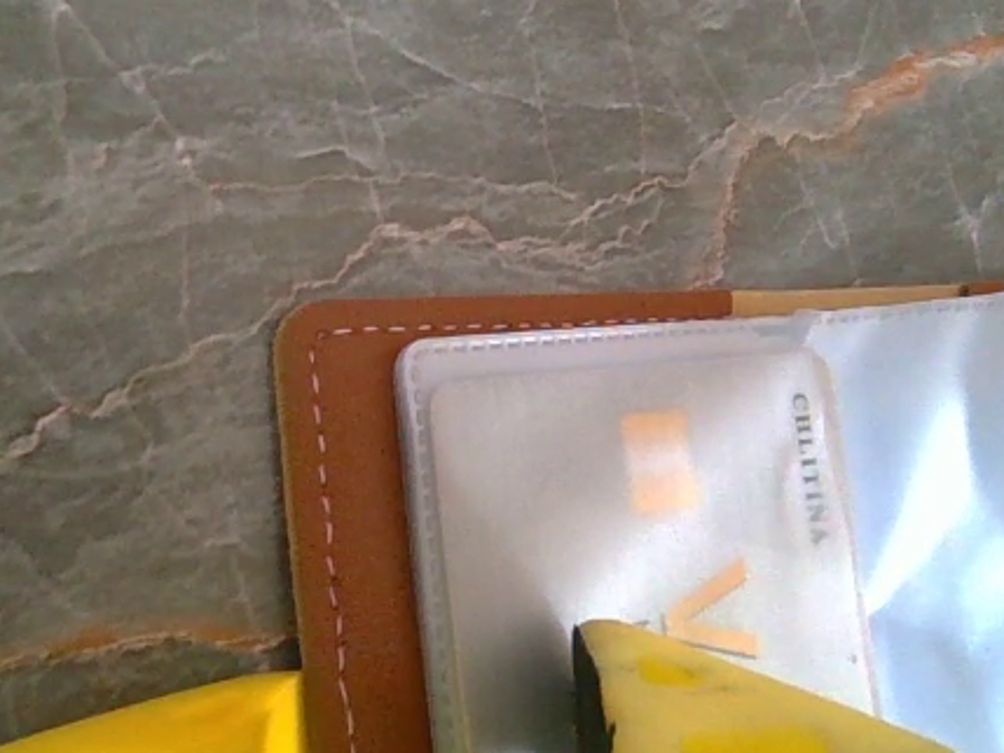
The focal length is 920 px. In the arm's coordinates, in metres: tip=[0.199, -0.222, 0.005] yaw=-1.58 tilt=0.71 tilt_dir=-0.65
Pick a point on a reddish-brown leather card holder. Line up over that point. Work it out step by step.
Reddish-brown leather card holder: at (340, 546)
Where the gripper would land: (444, 679)
Offset right in the image ≈ -0.011 m
Offset up in the image ≈ 0.014 m
Image right, in the arm's axes = (cos(yaw), sin(yaw)) = (cos(-1.58), sin(-1.58)) = (-0.009, -1.000)
Image up, in the arm's axes = (-sin(yaw), cos(yaw)) = (1.000, -0.009)
Move = offset right × image right + offset up × image up = -0.011 × (-0.009, -1.000) + 0.014 × (1.000, -0.009) = (0.014, 0.011) m
Goal = tip + move = (0.199, -0.222) + (0.014, 0.011) = (0.213, -0.211) m
Distance to move = √(0.014² + 0.011²) = 0.018 m
Already lined up (within 0.02 m)? 0.018 < 0.02, so yes
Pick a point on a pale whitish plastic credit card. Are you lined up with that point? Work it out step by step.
Pale whitish plastic credit card: at (633, 501)
Where the gripper would land: (444, 679)
Offset right in the image ≈ 0.021 m
Offset up in the image ≈ 0.017 m
Image right, in the arm's axes = (cos(yaw), sin(yaw)) = (cos(-1.58), sin(-1.58)) = (-0.009, -1.000)
Image up, in the arm's axes = (-sin(yaw), cos(yaw)) = (1.000, -0.009)
Move = offset right × image right + offset up × image up = 0.021 × (-0.009, -1.000) + 0.017 × (1.000, -0.009) = (0.017, -0.021) m
Goal = tip + move = (0.199, -0.222) + (0.017, -0.021) = (0.216, -0.243) m
Distance to move = √(0.017² + (-0.021)²) = 0.027 m
Lined up (within 0.02 m)? 0.027 ≥ 0.02, so no
